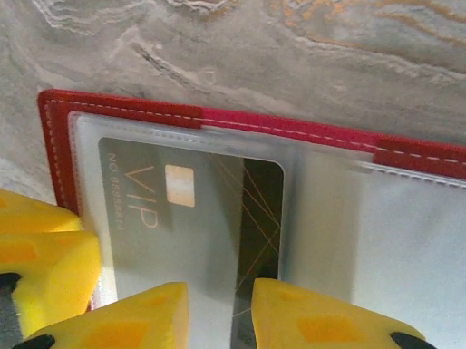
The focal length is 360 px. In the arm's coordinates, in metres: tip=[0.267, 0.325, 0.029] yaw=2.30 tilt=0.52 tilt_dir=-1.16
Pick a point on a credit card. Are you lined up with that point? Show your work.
Credit card: pixel (186, 208)
Going straight down, the gripper lands at: (232, 284)
Offset right in the picture ≈ -0.013 m
Offset up in the picture ≈ 0.021 m
Picture right, in the arm's axes = (cos(yaw), sin(yaw)) = (cos(2.30), sin(2.30)) = (-0.666, 0.746)
Picture up, in the arm's axes = (-sin(yaw), cos(yaw)) = (-0.746, -0.666)
Move = offset right × picture right + offset up × picture up = -0.013 × (-0.666, 0.746) + 0.021 × (-0.746, -0.666) = (-0.007, -0.024) m
New position = tip + move = (0.267, 0.325) + (-0.007, -0.024) = (0.260, 0.301) m
Distance to move = √((-0.007)² + (-0.024)²) = 0.025 m
Lined up (within 0.02 m)? 0.025 ≥ 0.02, so no
